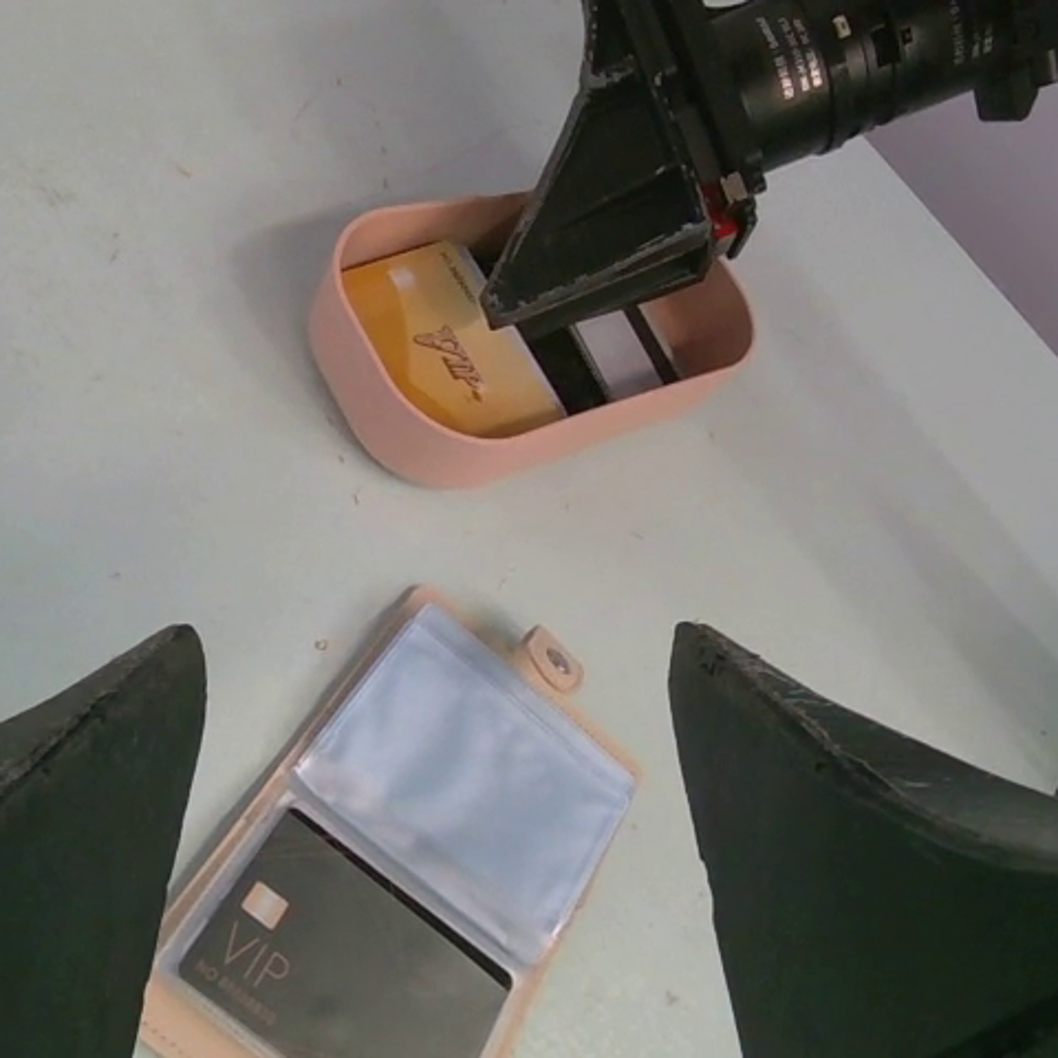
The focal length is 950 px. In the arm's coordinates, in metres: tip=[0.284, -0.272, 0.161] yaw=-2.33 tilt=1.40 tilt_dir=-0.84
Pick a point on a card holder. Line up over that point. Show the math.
Card holder: pixel (373, 913)
Going straight down, the gripper lands at: (232, 826)
Gap right in the picture ≈ 0.041 m
Gap up in the picture ≈ -0.022 m
Picture right, in the arm's axes = (cos(yaw), sin(yaw)) = (cos(-2.33), sin(-2.33)) = (-0.688, -0.725)
Picture up, in the arm's axes = (-sin(yaw), cos(yaw)) = (0.725, -0.688)
Move = gap right · picture right + gap up · picture up = 0.041 · (-0.688, -0.725) + (-0.022) · (0.725, -0.688) = (-0.044, -0.015) m
Target = tip + move = (0.284, -0.272) + (-0.044, -0.015) = (0.240, -0.287) m
Distance to move = √((-0.044)² + (-0.015)²) = 0.046 m
Lined up before the move (within 0.02 m)? 0.046 ≥ 0.02, so no
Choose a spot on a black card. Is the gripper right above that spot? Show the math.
Black card: pixel (327, 964)
Going straight down, the gripper lands at: (232, 826)
Gap right in the picture ≈ 0.029 m
Gap up in the picture ≈ -0.035 m
Picture right, in the arm's axes = (cos(yaw), sin(yaw)) = (cos(-2.33), sin(-2.33)) = (-0.688, -0.725)
Picture up, in the arm's axes = (-sin(yaw), cos(yaw)) = (0.725, -0.688)
Move = gap right · picture right + gap up · picture up = 0.029 · (-0.688, -0.725) + (-0.035) · (0.725, -0.688) = (-0.045, 0.003) m
Target = tip + move = (0.284, -0.272) + (-0.045, 0.003) = (0.239, -0.269) m
Distance to move = √((-0.045)² + 0.003²) = 0.045 m
Lined up (within 0.02 m)? 0.045 ≥ 0.02, so no
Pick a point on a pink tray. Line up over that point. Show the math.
Pink tray: pixel (430, 452)
Going straight down, the gripper lands at: (232, 826)
Gap right in the picture ≈ 0.047 m
Gap up in the picture ≈ 0.119 m
Picture right, in the arm's axes = (cos(yaw), sin(yaw)) = (cos(-2.33), sin(-2.33)) = (-0.688, -0.725)
Picture up, in the arm's axes = (-sin(yaw), cos(yaw)) = (0.725, -0.688)
Move = gap right · picture right + gap up · picture up = 0.047 · (-0.688, -0.725) + 0.119 · (0.725, -0.688) = (0.054, -0.116) m
Target = tip + move = (0.284, -0.272) + (0.054, -0.116) = (0.338, -0.388) m
Distance to move = √(0.054² + (-0.116)²) = 0.128 m
Lined up before the move (within 0.02 m)? 0.128 ≥ 0.02, so no
